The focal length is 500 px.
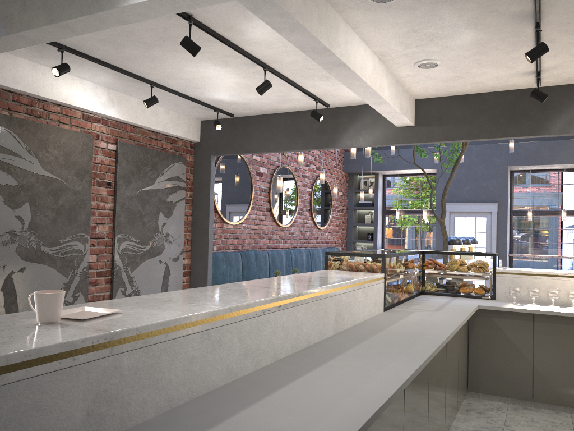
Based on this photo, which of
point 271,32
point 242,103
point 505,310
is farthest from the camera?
point 242,103

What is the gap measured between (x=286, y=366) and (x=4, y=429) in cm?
127

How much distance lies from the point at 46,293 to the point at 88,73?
13.2 feet

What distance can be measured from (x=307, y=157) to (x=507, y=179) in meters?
4.32

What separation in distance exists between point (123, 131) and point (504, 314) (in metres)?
4.53

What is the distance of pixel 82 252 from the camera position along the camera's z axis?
529cm

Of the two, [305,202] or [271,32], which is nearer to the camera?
[271,32]

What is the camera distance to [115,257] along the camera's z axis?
5.71 m

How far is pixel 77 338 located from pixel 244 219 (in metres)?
6.86

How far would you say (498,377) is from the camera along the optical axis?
4.40 metres

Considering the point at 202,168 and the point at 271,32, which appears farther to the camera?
the point at 202,168

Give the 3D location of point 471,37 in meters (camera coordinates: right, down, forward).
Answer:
(1.43, -1.42, 3.87)

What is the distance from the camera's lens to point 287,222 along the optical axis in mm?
9602

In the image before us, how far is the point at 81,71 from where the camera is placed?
16.2 ft

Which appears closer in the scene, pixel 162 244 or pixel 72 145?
pixel 72 145

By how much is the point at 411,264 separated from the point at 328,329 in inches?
81.6

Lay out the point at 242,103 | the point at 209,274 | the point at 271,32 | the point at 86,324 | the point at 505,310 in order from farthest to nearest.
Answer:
the point at 209,274 → the point at 242,103 → the point at 505,310 → the point at 271,32 → the point at 86,324

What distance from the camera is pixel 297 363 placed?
89.4 inches

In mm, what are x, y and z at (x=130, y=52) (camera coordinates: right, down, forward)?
(-1381, -1476, 4380)

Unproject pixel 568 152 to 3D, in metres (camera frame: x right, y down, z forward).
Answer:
(5.74, -1.38, 10.14)

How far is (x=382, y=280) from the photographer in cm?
384

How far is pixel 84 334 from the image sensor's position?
1379 mm

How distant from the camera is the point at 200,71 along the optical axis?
485 cm
